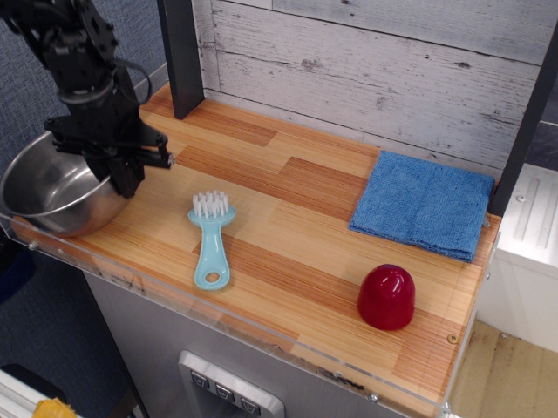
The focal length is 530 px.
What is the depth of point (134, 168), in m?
0.425
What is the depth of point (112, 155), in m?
0.415
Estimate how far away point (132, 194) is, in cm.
44.1
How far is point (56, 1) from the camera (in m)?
0.293
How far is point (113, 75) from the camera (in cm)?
38.2
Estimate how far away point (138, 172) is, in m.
0.451
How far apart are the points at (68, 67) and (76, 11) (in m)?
0.044
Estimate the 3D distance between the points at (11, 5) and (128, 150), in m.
0.151
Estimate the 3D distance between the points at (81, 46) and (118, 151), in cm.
9.3
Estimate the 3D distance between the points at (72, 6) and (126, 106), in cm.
10.3
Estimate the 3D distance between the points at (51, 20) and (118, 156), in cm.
12.6
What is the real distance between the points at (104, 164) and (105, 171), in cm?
0.7
